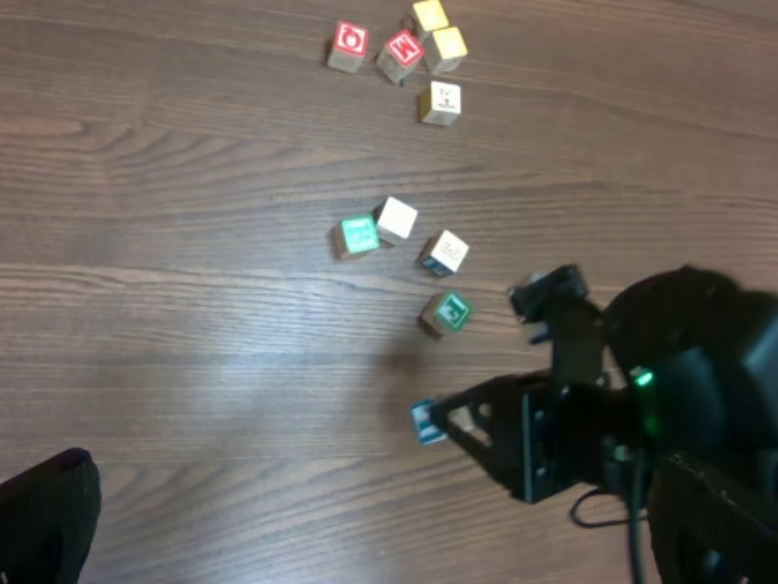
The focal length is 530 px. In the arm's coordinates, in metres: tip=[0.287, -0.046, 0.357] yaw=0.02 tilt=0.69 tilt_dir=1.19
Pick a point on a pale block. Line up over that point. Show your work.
Pale block: at (446, 252)
Spot straight below the gripper: (230, 401)
Error right in the picture: about 0.184 m
Error up in the picture: about 0.136 m
Picture right, in the arm's axes = (cos(yaw), sin(yaw)) = (cos(0.02), sin(0.02)) = (1.000, 0.020)
Picture up, in the arm's axes = (-sin(yaw), cos(yaw)) = (-0.020, 1.000)
Move = error right * picture right + error up * picture up = 0.184 * (1.000, 0.020) + 0.136 * (-0.020, 1.000) = (0.181, 0.140) m
New position = tip + move = (0.287, -0.046) + (0.181, 0.140) = (0.468, 0.094) m
Distance to move = sqrt(0.181^2 + 0.140^2) = 0.229 m
Lined up before moving (within 0.02 m)? 0.229 >= 0.02, so no
